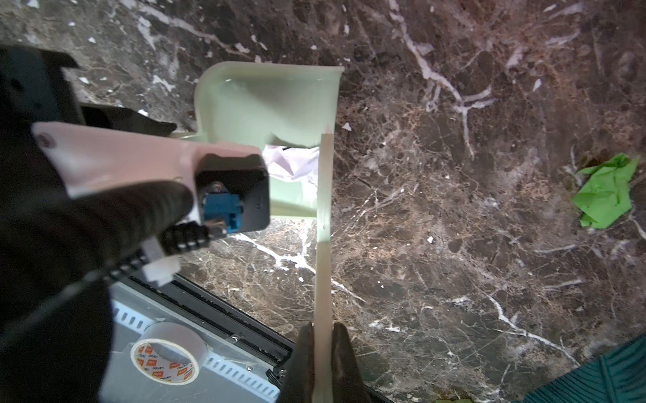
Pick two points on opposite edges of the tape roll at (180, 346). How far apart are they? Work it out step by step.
Actual size: about 8.4 cm
Opposite edges: (138, 340), (200, 366)
Size in pixels = sqrt((200 - 138)^2 + (366 - 340)^2) = 67 px
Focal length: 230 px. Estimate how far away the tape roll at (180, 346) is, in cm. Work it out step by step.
Distance = focal length * actual size / size in pixels = 230 * 8.4 / 67 = 28.8 cm
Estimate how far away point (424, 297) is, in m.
0.287
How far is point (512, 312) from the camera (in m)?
0.292
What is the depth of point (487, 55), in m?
0.187
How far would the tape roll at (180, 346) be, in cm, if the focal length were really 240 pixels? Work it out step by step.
Distance = focal length * actual size / size in pixels = 240 * 8.4 / 67 = 30.1 cm
